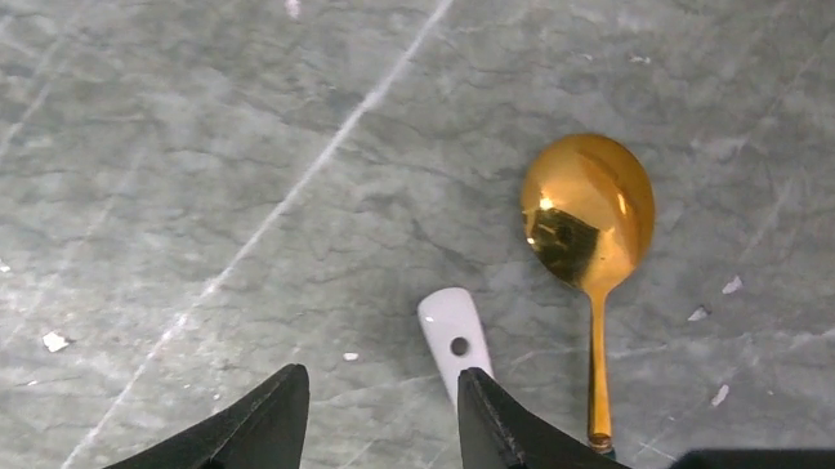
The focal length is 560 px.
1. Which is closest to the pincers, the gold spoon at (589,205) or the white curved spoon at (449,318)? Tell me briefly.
Closest is the white curved spoon.
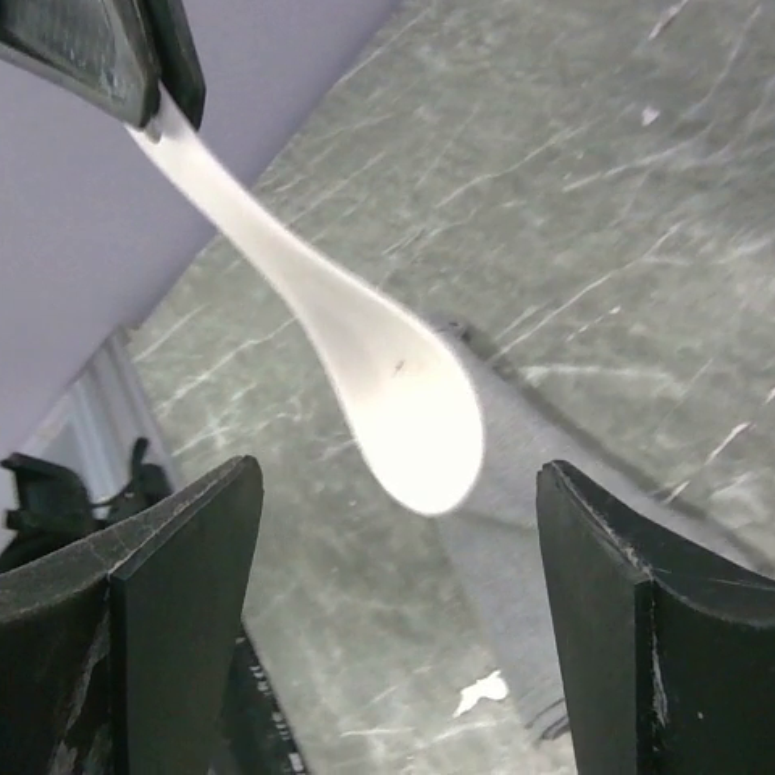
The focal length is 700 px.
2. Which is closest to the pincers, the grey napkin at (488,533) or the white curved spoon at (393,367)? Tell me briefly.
Closest is the white curved spoon.
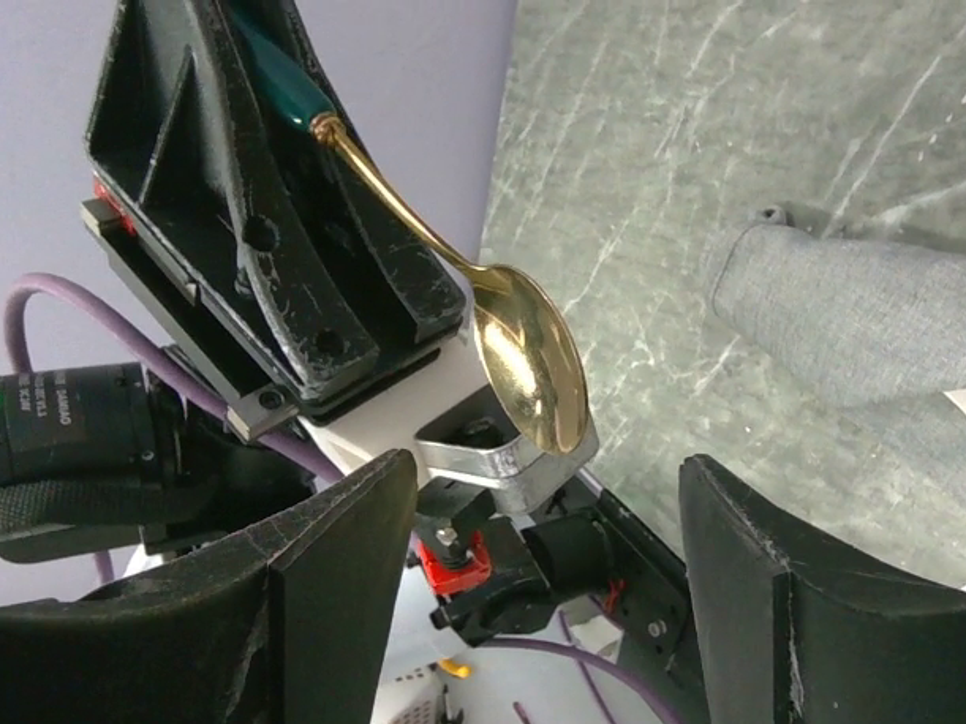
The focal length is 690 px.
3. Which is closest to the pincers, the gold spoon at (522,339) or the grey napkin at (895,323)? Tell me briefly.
Closest is the gold spoon.
